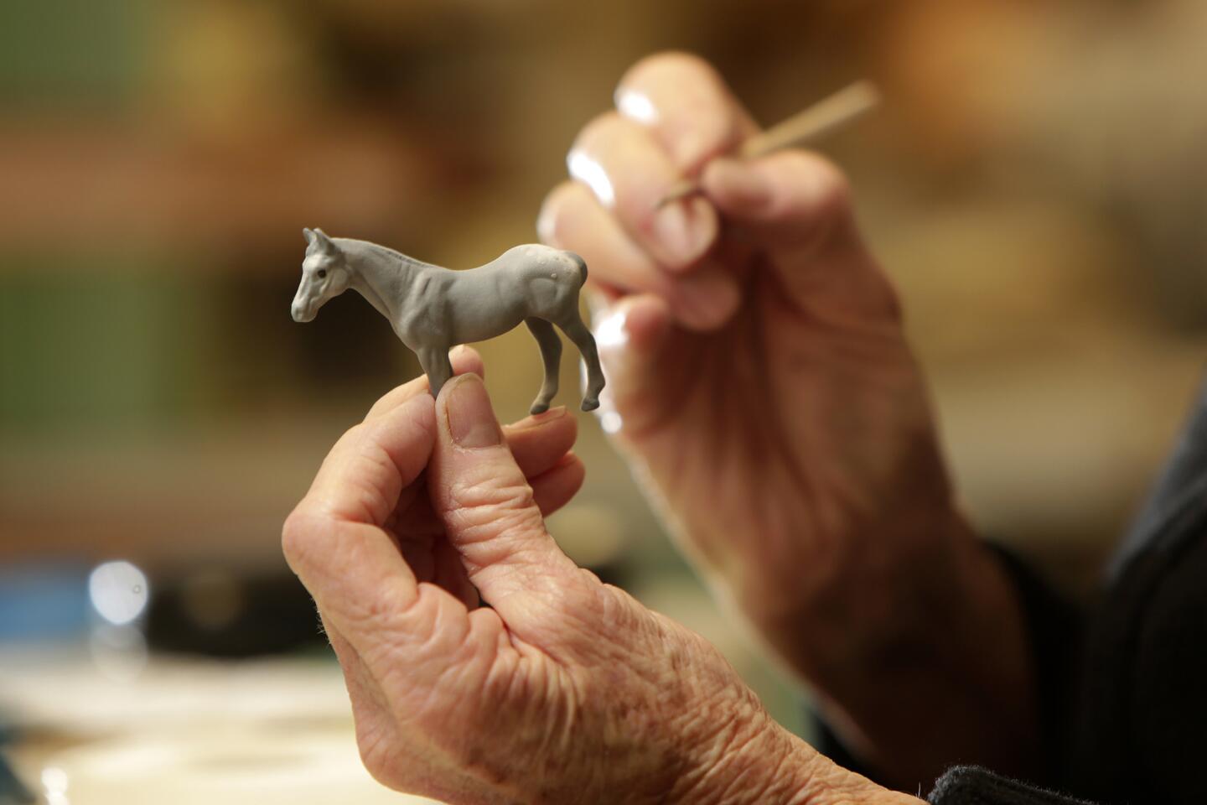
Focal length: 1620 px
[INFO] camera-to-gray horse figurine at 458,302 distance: 364 mm
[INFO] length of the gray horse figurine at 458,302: 67 mm
